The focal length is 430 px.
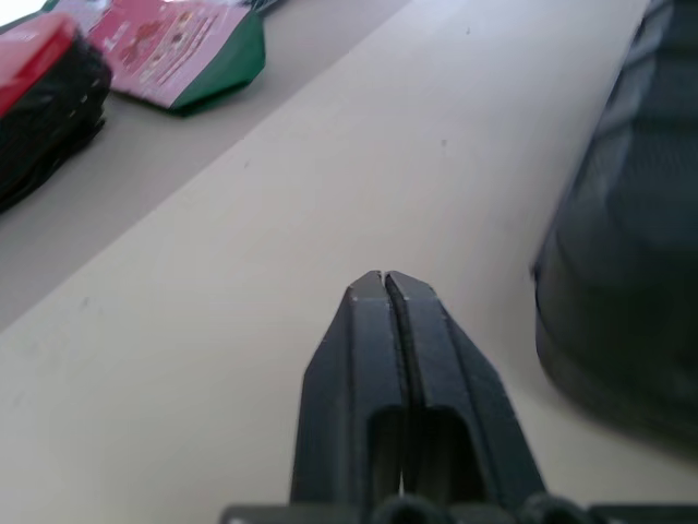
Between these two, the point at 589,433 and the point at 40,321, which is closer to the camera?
the point at 589,433

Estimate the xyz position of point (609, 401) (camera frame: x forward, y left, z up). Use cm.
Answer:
(12.2, -7.5, -4.0)

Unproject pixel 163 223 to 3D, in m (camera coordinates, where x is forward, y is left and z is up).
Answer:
(0.234, 0.101, 0.022)

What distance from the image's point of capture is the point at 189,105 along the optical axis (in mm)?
342

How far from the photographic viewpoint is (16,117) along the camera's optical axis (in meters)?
0.271

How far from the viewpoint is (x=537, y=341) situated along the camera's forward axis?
140 millimetres

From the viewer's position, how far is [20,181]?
0.944ft

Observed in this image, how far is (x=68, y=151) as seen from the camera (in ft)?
1.031

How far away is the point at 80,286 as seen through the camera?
215 mm

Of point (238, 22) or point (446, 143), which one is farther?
point (238, 22)

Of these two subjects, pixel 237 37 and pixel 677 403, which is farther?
pixel 237 37

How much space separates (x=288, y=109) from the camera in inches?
11.91

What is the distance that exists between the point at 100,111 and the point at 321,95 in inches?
6.94

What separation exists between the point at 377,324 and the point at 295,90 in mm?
298

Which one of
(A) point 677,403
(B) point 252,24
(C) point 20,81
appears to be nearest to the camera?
(A) point 677,403

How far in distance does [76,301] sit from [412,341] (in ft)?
0.655

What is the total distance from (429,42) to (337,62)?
2.97 inches

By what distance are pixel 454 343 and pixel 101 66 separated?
1.250 feet

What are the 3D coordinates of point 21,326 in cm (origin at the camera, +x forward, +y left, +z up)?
(20.4, 15.7, -3.1)

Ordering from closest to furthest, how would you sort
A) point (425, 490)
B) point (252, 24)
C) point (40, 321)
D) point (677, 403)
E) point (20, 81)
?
point (425, 490) → point (677, 403) → point (40, 321) → point (20, 81) → point (252, 24)

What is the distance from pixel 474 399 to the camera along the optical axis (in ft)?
0.206

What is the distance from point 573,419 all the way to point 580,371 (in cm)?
1.4

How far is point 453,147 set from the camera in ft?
0.709
